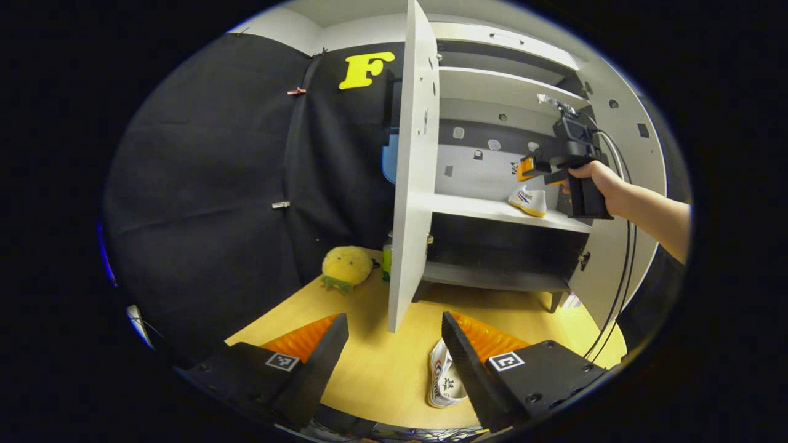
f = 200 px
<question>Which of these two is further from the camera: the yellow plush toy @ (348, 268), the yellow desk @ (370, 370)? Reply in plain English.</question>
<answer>Out of the yellow plush toy @ (348, 268) and the yellow desk @ (370, 370), the one further from the camera is the yellow plush toy.</answer>
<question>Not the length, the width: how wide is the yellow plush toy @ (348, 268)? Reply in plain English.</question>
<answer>Side to side, the width of the yellow plush toy @ (348, 268) is about 15.3 cm.</answer>
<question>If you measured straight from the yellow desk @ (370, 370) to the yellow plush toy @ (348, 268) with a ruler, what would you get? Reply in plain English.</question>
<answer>The direct distance between the yellow desk @ (370, 370) and the yellow plush toy @ (348, 268) works out to 33.3 cm.</answer>
